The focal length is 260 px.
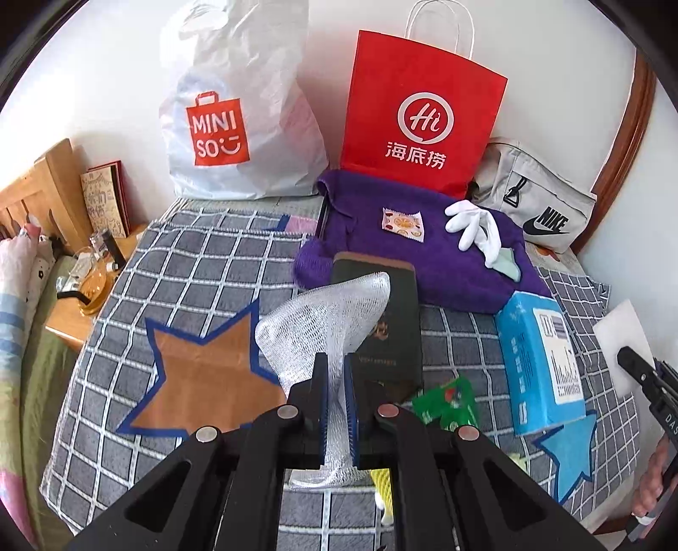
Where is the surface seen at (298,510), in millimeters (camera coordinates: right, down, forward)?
(-29, 169, 151)

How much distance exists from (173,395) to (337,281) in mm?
182

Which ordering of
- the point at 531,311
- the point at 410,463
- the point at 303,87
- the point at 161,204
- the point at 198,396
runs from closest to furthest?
the point at 410,463 → the point at 198,396 → the point at 531,311 → the point at 303,87 → the point at 161,204

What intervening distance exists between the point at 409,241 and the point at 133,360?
371mm

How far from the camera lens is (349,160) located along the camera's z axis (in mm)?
377

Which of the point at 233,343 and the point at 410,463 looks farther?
the point at 233,343

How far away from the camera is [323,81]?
0.339 metres

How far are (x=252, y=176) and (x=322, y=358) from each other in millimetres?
296

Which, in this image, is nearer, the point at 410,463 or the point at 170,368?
the point at 410,463

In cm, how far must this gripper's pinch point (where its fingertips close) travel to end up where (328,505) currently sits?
13.5

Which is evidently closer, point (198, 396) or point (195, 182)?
point (198, 396)

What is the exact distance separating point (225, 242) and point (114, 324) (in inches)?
6.93

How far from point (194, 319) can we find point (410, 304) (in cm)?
21.0

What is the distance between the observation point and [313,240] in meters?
0.273

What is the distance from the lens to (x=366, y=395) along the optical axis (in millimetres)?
83

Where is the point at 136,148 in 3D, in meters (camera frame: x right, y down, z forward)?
(-0.474, -0.348, 0.411)

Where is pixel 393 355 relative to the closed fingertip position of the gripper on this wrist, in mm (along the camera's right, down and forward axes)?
(42, 9, 50)

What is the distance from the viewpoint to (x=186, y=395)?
0.194 metres

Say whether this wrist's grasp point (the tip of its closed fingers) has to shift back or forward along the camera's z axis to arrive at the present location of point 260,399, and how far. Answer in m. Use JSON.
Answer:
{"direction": "forward", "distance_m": 0.075}

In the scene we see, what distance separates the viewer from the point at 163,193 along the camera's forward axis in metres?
0.519

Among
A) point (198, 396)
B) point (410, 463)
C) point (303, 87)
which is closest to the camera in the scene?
point (410, 463)

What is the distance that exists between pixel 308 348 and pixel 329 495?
0.450 ft

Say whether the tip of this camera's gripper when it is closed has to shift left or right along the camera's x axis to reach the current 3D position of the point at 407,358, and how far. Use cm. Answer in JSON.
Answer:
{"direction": "right", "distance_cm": 5.3}

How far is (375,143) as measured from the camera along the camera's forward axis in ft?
1.132

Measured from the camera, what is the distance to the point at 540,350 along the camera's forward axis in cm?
20.2

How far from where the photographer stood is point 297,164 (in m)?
0.330

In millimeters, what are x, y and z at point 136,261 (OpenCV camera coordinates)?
(-258, -43, 265)
